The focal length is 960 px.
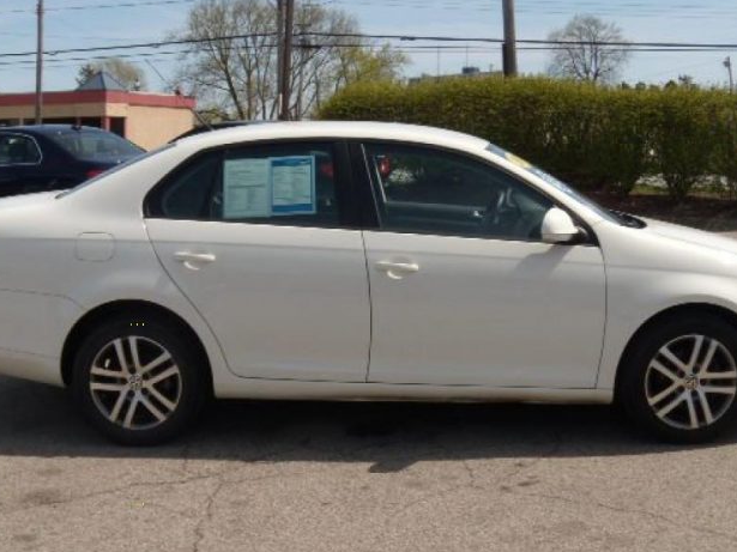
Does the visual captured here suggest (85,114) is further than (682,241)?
Yes

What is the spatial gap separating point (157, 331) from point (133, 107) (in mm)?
59255

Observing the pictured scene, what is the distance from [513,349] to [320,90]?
56.5 m

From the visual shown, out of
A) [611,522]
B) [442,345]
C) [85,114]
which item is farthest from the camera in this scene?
[85,114]

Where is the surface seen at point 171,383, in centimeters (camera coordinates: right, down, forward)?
(-100, 55, 492)

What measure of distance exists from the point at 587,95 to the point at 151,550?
44.7 ft

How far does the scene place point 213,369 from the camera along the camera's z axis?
4.89 m

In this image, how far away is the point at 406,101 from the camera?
17.4m

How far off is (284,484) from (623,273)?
194 centimetres

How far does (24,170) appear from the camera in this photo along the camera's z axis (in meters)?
11.7

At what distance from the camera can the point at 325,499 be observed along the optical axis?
431cm

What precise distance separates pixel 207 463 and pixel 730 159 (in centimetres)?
1198

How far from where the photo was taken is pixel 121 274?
15.8 ft

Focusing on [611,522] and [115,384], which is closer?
[611,522]

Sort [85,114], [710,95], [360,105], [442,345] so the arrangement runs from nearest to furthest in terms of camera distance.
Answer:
[442,345]
[710,95]
[360,105]
[85,114]

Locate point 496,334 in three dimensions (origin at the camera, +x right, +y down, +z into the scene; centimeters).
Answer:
(64, 29, 476)

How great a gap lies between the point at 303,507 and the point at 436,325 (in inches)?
44.3

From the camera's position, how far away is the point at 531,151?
1644 cm

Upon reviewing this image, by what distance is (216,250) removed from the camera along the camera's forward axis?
189 inches

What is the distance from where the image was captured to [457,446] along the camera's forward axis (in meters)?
4.99

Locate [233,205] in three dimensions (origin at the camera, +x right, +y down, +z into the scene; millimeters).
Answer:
(-696, -364, 4934)

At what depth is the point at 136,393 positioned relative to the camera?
4909mm

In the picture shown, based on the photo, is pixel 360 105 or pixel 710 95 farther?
pixel 360 105
